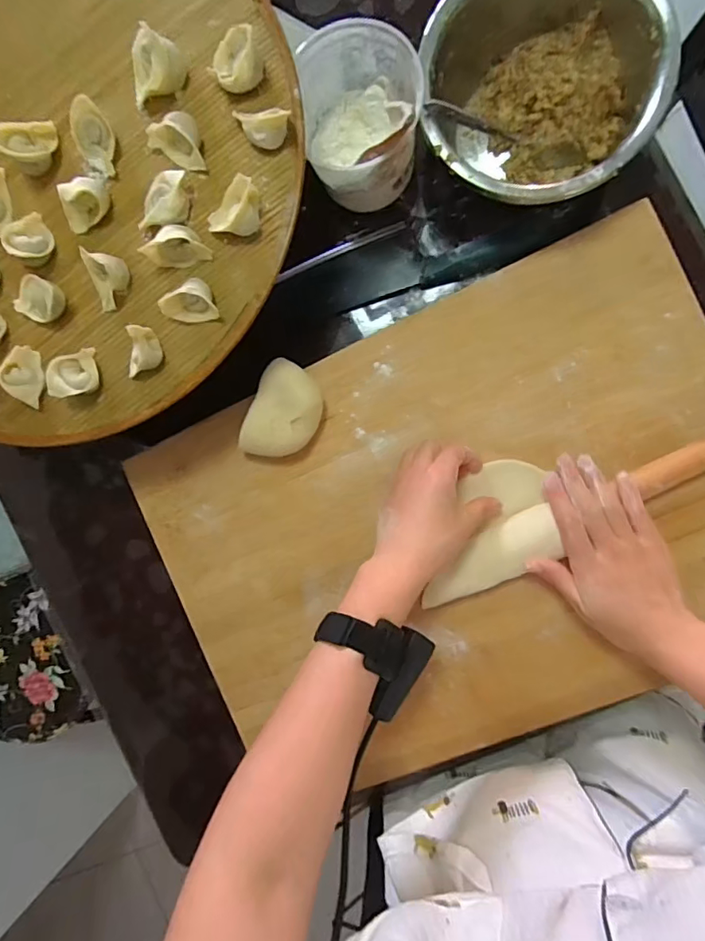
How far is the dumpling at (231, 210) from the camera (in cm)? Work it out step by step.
Edge pixels: (238, 173), (238, 237)
True size ≈ 5.0 cm
Apparent size = 237 − 173 = 64 px
Focal length ≈ 510 px
Depth = focal length × true size ÷ apparent size = 510 × 5.0 ÷ 64 = 39.8 cm
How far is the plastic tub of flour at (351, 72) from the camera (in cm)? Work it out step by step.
Edge pixels: (349, 18), (375, 212)
True size ≈ 17.2 cm
Apparent size = √((375 − 349)² + (212 − 18)²) = 196 px
Depth = focal length × true size ÷ apparent size = 510 × 17.2 ÷ 196 = 44.8 cm
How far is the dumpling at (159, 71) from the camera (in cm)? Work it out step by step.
Edge pixels: (141, 22), (148, 101)
True size ≈ 6.2 cm
Apparent size = √((148 − 141)² + (101 − 22)²) = 79 px
Depth = focal length × true size ÷ apparent size = 510 × 6.2 ÷ 79 = 40.0 cm
